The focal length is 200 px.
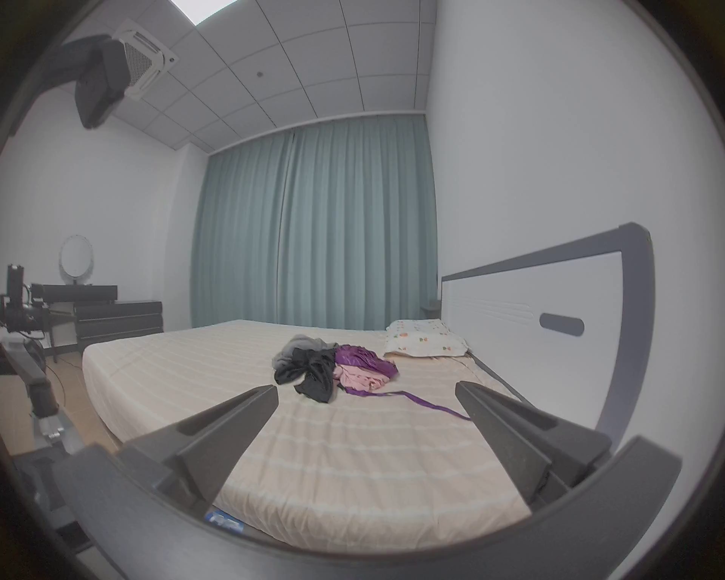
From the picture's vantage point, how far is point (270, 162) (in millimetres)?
2124

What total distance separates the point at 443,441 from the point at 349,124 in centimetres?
290.1

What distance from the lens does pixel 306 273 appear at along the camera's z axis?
2.04m

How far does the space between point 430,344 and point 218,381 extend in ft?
3.12

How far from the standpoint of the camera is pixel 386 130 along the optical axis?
6.244ft

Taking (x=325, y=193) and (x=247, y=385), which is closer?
(x=247, y=385)

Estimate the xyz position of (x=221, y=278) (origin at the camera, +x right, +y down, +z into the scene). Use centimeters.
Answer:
(-184.1, -15.6, 222.7)

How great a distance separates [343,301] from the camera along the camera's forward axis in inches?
78.30

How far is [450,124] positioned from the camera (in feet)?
3.61

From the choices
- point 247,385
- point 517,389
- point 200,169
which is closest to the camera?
point 517,389

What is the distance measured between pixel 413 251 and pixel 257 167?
89.96 inches

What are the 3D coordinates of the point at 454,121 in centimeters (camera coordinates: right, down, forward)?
(64.9, -117.5, 101.7)

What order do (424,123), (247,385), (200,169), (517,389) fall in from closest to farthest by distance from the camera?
(517,389)
(247,385)
(424,123)
(200,169)

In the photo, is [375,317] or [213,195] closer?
[375,317]

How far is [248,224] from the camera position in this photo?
7.077 feet

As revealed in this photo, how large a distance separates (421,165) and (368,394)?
220.1 centimetres

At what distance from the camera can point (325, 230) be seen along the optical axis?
2.01 metres

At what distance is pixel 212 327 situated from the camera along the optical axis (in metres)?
1.39

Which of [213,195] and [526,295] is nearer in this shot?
[526,295]

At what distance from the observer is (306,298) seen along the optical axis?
2046 millimetres

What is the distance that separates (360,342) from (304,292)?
41.46 inches

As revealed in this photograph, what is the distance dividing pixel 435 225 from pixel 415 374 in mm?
1578

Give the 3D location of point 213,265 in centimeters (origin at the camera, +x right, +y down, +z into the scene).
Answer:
(-201.0, -34.0, 225.0)
